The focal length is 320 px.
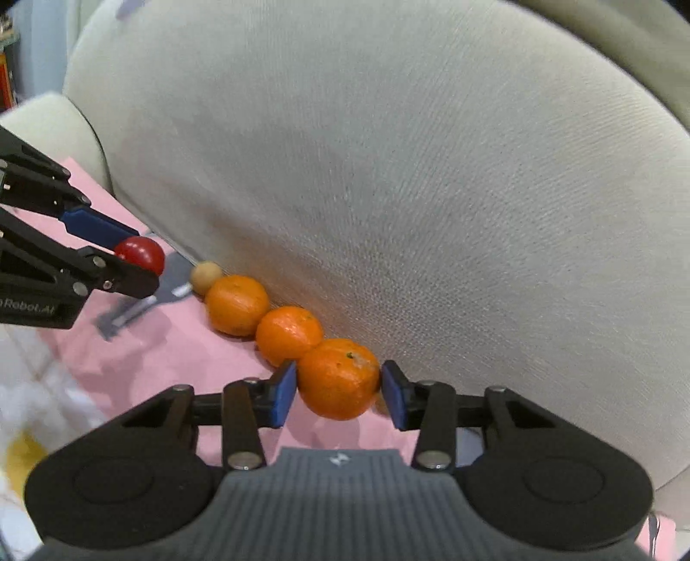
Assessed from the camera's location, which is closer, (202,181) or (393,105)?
(393,105)

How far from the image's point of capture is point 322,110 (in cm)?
19.2

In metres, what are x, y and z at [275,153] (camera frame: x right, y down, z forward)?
(-0.042, -0.101, 0.214)

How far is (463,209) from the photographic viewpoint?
0.590 ft

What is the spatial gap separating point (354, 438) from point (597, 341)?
0.176 meters

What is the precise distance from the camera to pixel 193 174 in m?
0.250

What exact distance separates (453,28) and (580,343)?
22.3 centimetres

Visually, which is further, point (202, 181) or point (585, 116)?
point (202, 181)

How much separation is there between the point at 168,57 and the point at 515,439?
0.370 m

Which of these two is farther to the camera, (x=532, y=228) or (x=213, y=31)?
(x=213, y=31)

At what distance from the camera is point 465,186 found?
17.5 centimetres

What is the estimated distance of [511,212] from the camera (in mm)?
168

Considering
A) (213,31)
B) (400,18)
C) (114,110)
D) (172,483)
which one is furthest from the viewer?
(114,110)

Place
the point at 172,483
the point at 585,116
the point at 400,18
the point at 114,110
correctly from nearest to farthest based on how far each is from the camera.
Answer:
1. the point at 172,483
2. the point at 585,116
3. the point at 400,18
4. the point at 114,110

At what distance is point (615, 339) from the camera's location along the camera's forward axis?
0.160 m

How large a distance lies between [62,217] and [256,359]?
160mm

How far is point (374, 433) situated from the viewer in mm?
201

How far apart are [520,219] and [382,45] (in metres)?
0.141

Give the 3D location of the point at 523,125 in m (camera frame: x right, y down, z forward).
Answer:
(0.111, -0.101, 0.150)

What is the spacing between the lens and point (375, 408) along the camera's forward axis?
21.4 centimetres

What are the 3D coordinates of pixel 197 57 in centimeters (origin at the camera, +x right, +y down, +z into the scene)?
(-12.1, -21.2, 21.3)

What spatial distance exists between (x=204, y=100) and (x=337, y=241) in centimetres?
16.7

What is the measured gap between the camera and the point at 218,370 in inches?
8.27
